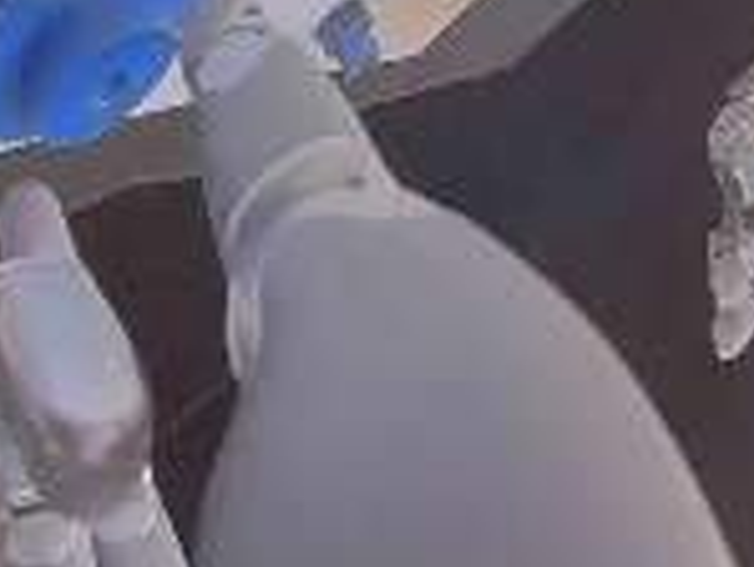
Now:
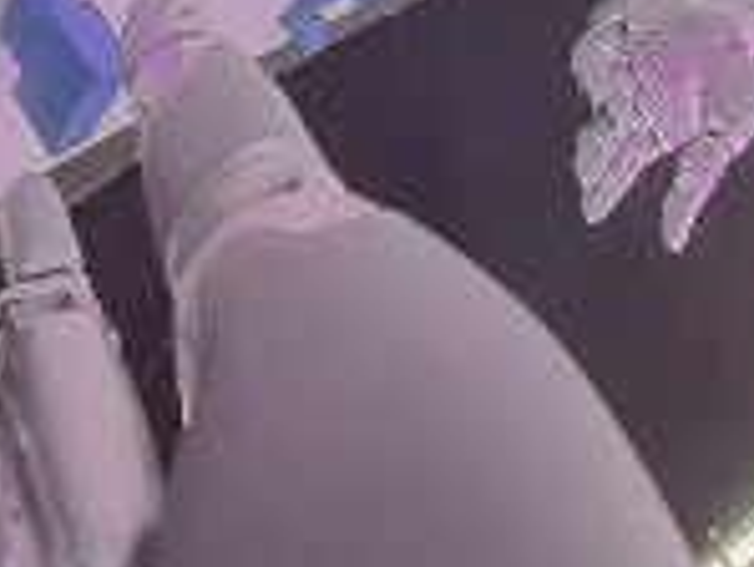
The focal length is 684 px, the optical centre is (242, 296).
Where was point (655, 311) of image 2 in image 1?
[743, 445]
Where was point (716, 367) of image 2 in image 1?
out of view
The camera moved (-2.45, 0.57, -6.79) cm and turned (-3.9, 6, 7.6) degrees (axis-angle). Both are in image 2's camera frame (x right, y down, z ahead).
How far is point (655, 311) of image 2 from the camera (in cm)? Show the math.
Same point in image 1: (743, 445)
Lens distortion: too large to triangulate
Depth by eye ≈ 103.4 cm
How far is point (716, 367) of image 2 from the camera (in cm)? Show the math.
Same point in image 1: out of view, so can't triangulate
Depth by eye ≈ 103.5 cm
